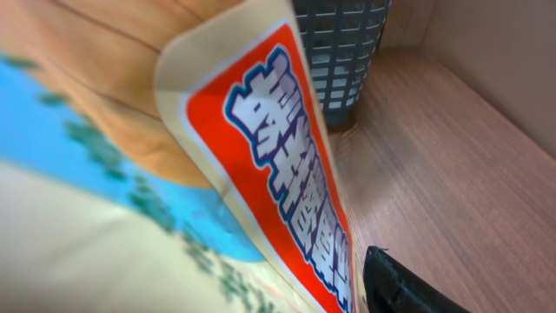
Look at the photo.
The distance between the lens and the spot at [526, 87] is 490 millimetres.
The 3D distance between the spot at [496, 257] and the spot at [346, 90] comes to 301 millimetres.
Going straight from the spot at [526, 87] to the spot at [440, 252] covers 366 millimetres.
